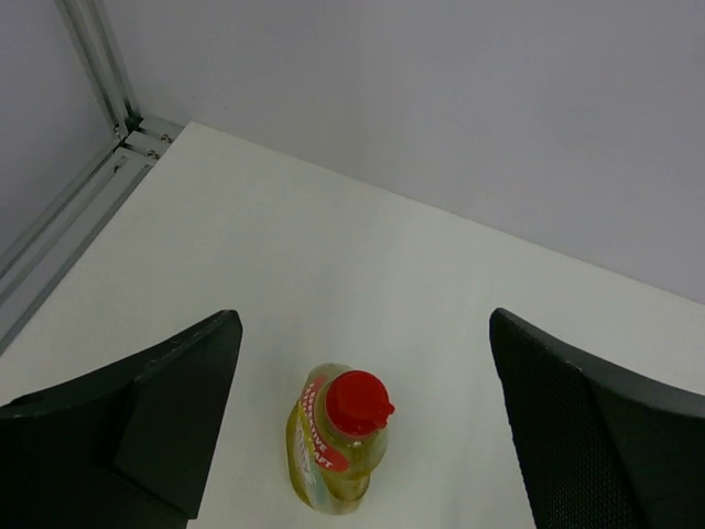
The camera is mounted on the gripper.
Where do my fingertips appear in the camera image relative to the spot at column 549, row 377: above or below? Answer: above
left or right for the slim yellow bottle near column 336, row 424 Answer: left
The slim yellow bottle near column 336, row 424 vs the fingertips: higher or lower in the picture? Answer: lower
